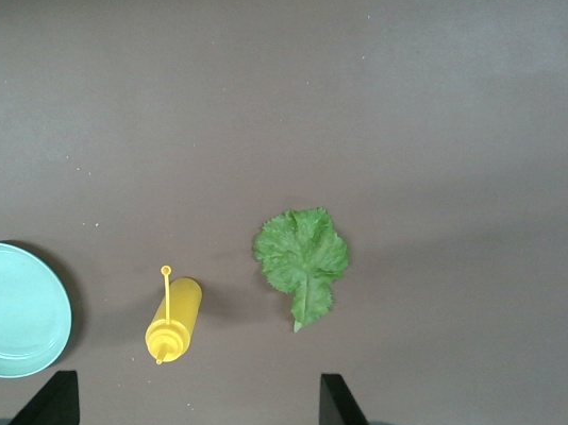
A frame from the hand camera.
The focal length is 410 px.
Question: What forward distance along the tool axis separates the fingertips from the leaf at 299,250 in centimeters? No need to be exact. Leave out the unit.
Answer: 38

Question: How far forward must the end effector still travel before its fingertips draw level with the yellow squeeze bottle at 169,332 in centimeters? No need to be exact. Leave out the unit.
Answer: 12

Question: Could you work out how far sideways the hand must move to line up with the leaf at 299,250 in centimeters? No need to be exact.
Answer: 11 right

